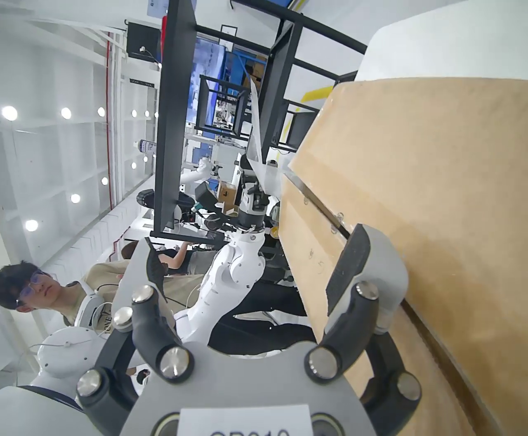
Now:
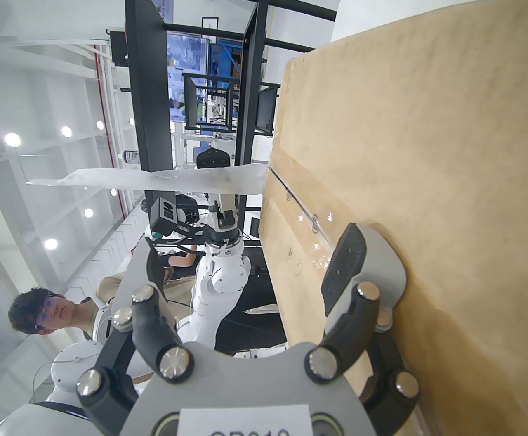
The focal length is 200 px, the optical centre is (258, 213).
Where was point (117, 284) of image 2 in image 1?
[111, 274]
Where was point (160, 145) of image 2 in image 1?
[175, 140]
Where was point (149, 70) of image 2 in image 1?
[178, 67]
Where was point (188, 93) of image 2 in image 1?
[202, 95]
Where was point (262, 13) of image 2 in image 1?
[296, 33]
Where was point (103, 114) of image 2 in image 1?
[106, 101]
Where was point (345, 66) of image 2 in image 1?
[410, 102]
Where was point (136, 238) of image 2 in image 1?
[120, 230]
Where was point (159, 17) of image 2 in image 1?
[193, 18]
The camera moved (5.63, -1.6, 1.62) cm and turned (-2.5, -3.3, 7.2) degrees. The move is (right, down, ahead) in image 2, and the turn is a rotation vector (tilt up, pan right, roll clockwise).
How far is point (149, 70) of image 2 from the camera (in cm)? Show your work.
Match in image 1: (178, 67)
Lens distortion: too large to triangulate
Estimated depth: about 56.0 cm
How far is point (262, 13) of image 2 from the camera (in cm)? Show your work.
Match in image 1: (296, 33)
Lens distortion: too large to triangulate
Estimated depth: about 45.3 cm
